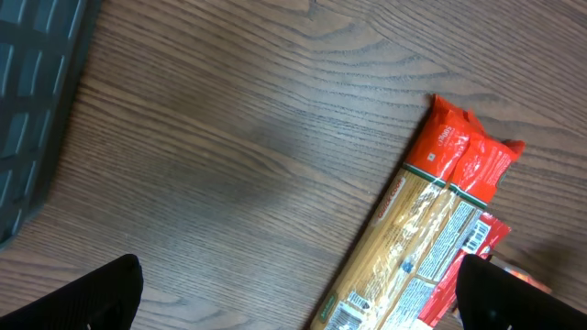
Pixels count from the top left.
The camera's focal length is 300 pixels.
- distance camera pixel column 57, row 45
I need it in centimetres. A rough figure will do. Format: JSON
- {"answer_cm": 19}
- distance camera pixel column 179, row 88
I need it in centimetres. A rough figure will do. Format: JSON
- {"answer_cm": 24}
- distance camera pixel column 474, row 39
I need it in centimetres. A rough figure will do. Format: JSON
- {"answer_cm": 26}
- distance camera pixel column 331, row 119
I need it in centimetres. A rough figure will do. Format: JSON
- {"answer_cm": 26}
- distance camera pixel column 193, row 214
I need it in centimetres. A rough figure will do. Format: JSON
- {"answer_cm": 27}
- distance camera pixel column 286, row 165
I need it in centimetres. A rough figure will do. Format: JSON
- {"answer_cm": 26}
